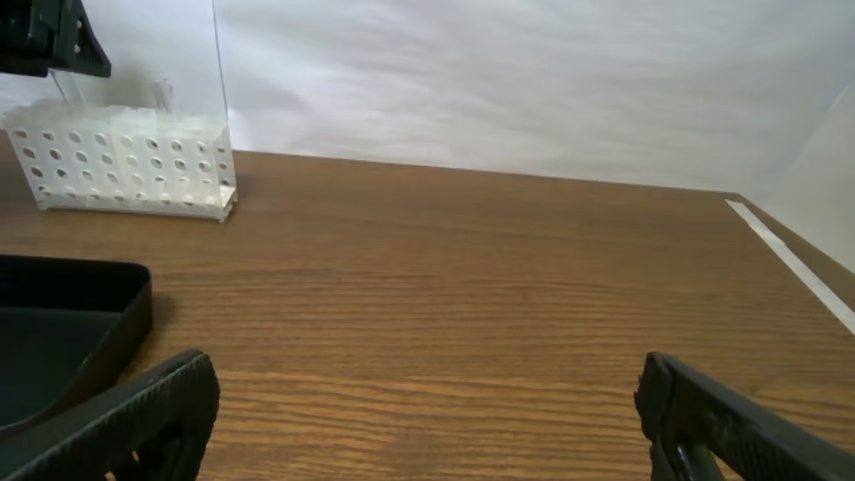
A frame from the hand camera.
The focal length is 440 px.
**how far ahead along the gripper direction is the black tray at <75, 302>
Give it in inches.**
around 6.3 in

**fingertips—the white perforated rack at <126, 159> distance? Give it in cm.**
around 43.9 cm

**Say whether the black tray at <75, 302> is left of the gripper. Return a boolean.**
true

